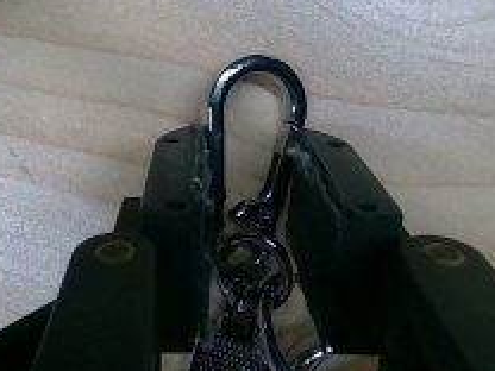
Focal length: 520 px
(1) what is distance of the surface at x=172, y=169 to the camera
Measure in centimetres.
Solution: about 8.0 cm
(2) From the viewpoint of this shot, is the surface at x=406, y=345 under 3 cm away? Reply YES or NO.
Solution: NO
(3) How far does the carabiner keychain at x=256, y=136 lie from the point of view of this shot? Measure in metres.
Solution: about 0.110 m
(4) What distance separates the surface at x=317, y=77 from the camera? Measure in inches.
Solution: about 4.3 in
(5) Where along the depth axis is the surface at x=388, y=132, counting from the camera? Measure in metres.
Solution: about 0.114 m
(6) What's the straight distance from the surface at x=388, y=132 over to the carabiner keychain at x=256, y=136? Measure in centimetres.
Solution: about 2.9 cm
